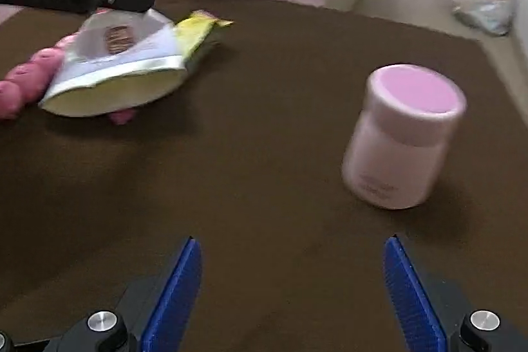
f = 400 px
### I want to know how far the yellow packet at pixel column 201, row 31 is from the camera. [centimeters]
29.7 cm

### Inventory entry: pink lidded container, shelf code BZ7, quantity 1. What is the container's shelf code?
The container's shelf code is BZ7.

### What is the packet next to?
The packet is next to a pink, bumpy object on the brown surface.

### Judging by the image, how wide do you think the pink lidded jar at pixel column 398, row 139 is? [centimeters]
5.1 cm

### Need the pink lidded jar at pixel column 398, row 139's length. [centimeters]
8.1 cm

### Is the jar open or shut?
The jar is shut with its lid on.

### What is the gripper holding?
Nothing.

